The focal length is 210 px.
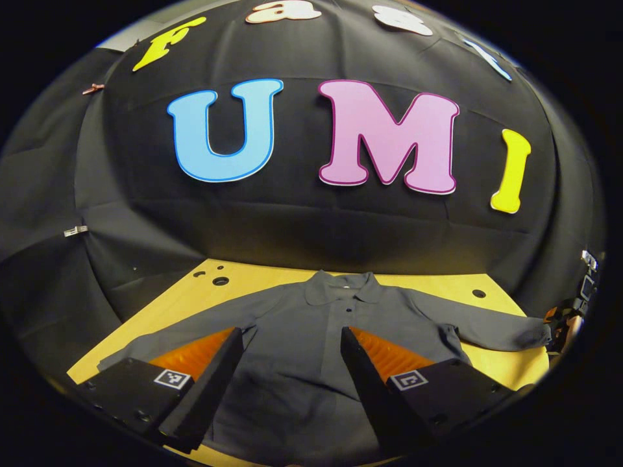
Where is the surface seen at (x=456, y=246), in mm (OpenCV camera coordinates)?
(469, 45, 550)

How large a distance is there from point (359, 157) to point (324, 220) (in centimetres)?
20.7

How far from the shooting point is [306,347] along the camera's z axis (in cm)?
36.3

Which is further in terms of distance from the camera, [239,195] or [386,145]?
[239,195]

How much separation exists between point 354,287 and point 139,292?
807 millimetres

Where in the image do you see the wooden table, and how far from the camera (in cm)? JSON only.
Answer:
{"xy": [242, 275], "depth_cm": 62.4}

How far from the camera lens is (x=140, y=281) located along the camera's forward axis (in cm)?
58.9

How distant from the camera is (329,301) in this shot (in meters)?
0.530

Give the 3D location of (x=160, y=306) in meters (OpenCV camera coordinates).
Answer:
(-0.409, 0.228, 0.426)

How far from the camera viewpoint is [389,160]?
1.473 ft

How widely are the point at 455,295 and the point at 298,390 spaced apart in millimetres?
549

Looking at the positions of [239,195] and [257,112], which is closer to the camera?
[257,112]

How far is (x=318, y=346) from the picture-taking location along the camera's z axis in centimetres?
36.9

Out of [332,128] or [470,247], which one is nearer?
[332,128]

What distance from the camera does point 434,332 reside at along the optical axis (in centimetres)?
38.5

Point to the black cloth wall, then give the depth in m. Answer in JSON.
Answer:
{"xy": [294, 220], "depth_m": 0.561}

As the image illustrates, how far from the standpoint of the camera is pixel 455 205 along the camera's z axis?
483mm

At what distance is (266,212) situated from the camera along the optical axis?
554mm

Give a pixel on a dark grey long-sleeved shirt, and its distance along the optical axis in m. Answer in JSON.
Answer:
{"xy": [300, 337], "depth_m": 0.394}

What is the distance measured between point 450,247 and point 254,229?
0.616 meters
